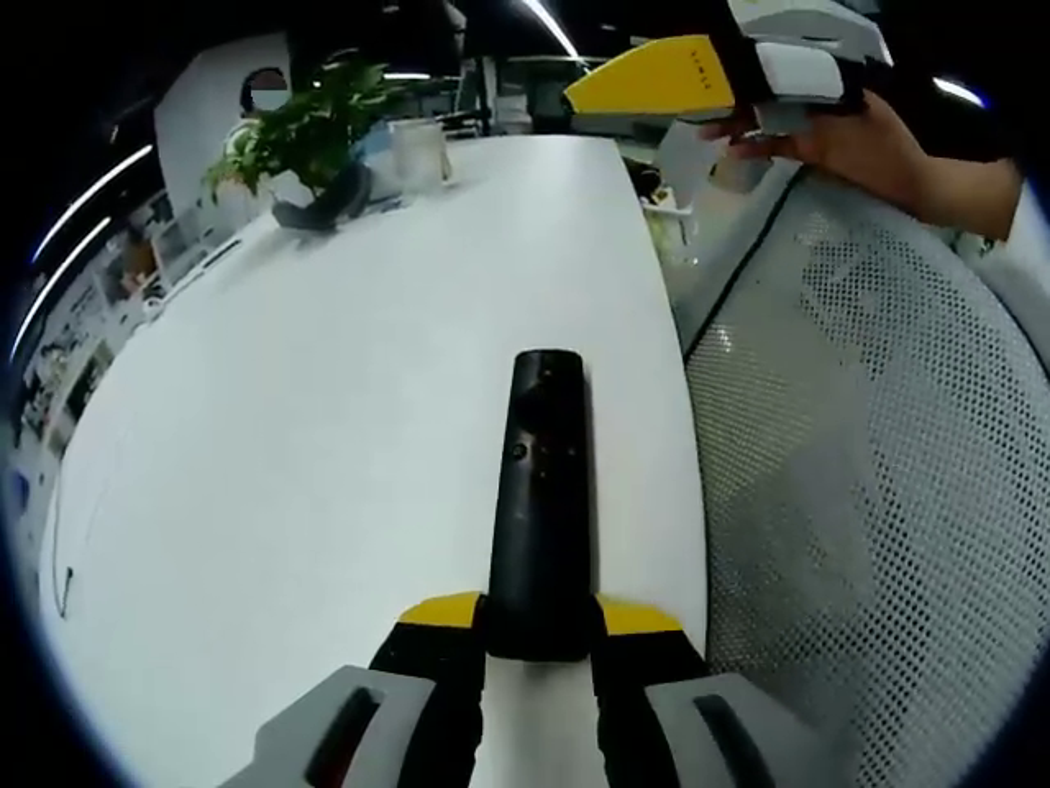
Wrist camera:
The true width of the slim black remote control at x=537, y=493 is 0.037 m.
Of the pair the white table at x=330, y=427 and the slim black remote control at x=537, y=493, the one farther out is the white table.
